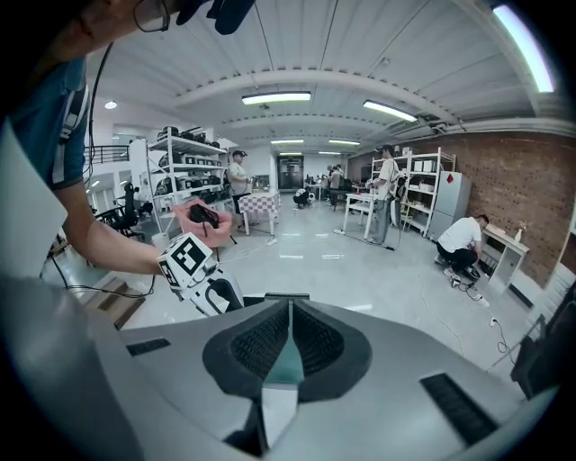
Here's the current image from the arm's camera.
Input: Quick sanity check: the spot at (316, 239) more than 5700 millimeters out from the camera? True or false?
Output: False
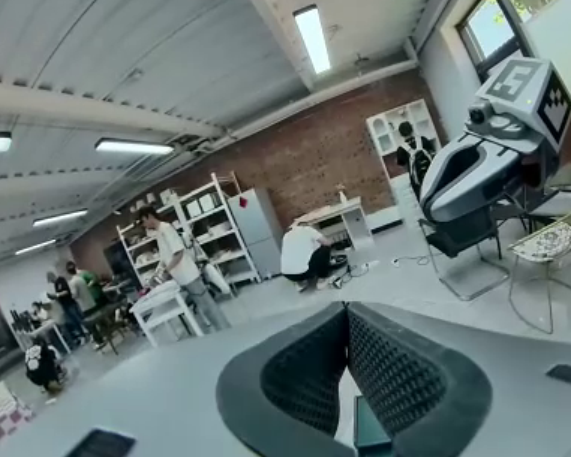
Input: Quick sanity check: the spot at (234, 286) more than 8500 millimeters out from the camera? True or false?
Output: False
